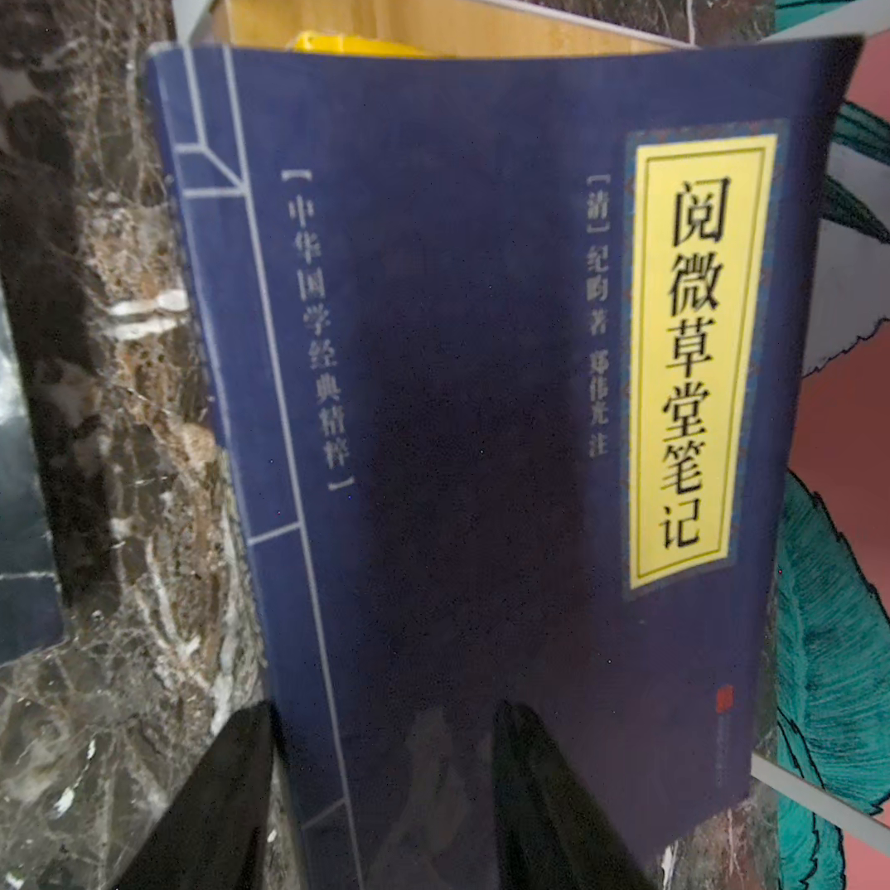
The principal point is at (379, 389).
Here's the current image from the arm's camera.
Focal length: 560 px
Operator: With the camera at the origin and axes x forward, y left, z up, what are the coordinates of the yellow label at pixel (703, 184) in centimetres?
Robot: [11.4, -6.6, 4.5]
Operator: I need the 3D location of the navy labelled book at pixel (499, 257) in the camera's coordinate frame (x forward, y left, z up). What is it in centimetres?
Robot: [10.4, -2.2, 2.8]
